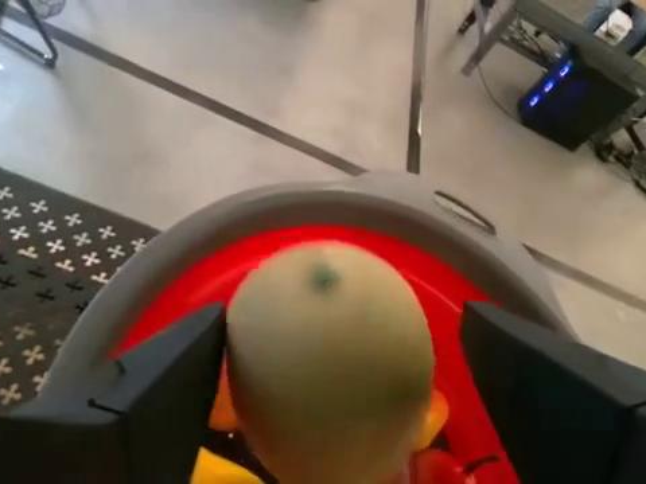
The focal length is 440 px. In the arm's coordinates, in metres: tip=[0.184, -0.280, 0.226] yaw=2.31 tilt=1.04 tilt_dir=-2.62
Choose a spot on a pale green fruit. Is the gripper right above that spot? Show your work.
Pale green fruit: at (329, 351)
Spot straight below the gripper: (352, 315)
Offset right in the image ≈ -0.012 m
Offset up in the image ≈ -0.018 m
Image right, in the arm's axes = (cos(yaw), sin(yaw)) = (cos(2.31), sin(2.31)) = (-0.674, 0.739)
Image up, in the arm's axes = (-sin(yaw), cos(yaw)) = (-0.739, -0.674)
Move = offset right × image right + offset up × image up = -0.012 × (-0.674, 0.739) + (-0.018) × (-0.739, -0.674) = (0.021, 0.003) m
Target = tip + move = (0.184, -0.280) + (0.021, 0.003) = (0.205, -0.277) m
Length of the move = √(0.021² + 0.003²) = 0.021 m
Lined up (within 0.02 m)? 0.021 ≥ 0.02, so no
